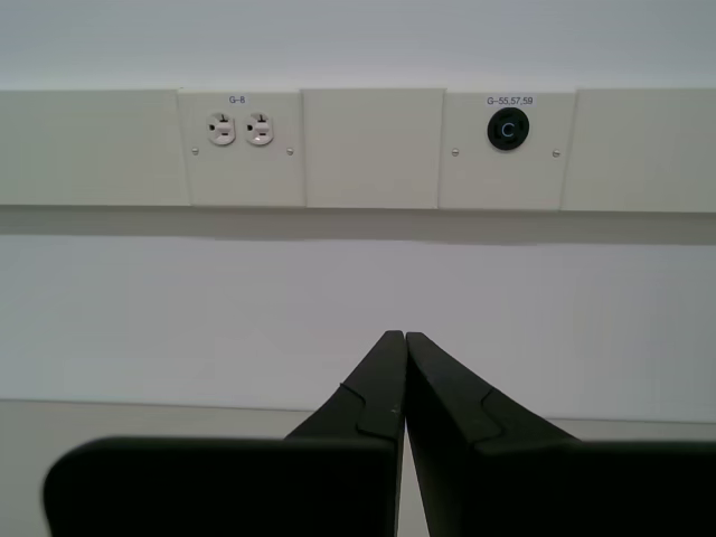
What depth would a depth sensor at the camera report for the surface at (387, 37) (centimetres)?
44.6
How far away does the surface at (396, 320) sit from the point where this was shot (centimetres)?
56.5
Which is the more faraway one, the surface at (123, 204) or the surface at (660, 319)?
surface at (660, 319)
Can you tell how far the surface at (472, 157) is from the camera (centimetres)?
43.9
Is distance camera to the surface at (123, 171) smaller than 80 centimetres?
yes
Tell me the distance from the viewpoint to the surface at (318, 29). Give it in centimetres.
44.7
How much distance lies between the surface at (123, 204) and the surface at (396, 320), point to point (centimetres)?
34.5
